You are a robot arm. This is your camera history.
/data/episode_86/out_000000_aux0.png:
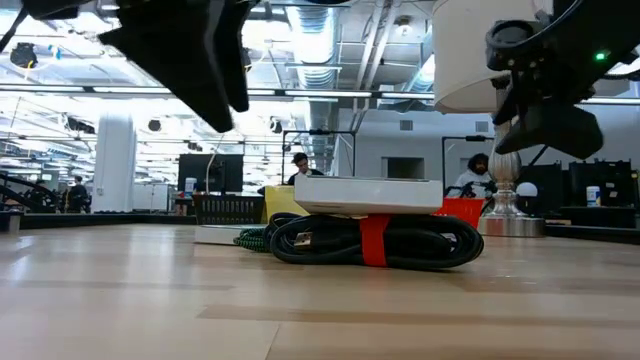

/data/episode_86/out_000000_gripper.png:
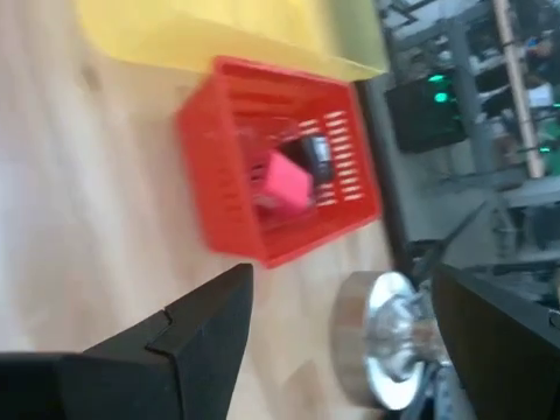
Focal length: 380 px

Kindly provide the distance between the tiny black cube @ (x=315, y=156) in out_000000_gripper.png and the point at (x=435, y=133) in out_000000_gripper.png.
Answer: Approx. 2.489 m.
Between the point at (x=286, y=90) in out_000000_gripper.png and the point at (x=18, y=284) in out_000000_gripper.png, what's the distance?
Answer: Approx. 0.190 m.
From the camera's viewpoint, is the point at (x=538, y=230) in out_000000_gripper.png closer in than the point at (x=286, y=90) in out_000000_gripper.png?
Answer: No.
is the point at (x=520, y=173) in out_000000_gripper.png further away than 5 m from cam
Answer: No.
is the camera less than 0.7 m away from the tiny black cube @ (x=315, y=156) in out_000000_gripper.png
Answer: Yes.
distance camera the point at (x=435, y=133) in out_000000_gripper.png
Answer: Approx. 2.505 m.
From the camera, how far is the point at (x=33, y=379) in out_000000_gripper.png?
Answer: Approx. 0.037 m.
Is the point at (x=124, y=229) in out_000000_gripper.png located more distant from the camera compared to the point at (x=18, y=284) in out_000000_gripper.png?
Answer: Yes.
